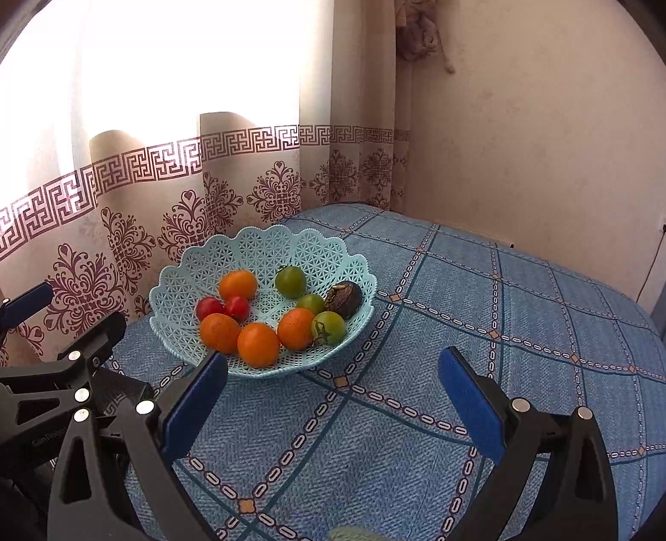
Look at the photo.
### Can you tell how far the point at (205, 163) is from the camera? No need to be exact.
16 in

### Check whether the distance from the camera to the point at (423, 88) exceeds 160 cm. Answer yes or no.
No

